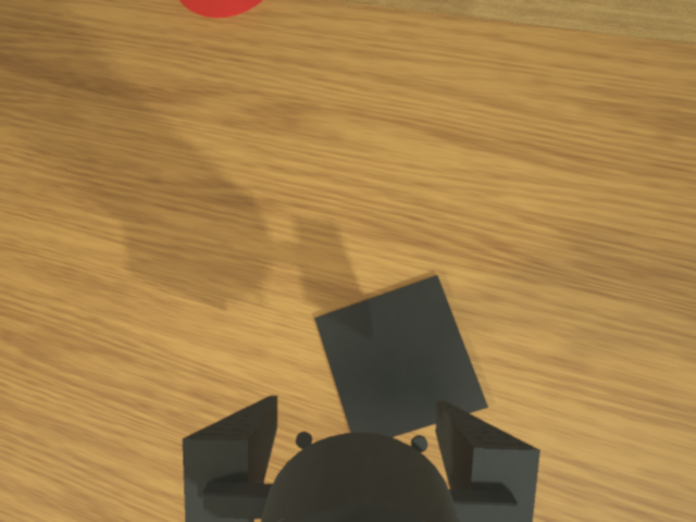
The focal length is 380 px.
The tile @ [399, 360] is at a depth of 9 inches.
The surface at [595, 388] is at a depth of 8 inches.
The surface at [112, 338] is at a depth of 10 inches.
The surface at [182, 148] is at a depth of 10 inches.
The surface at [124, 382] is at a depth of 10 inches.
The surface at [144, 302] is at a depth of 10 inches.
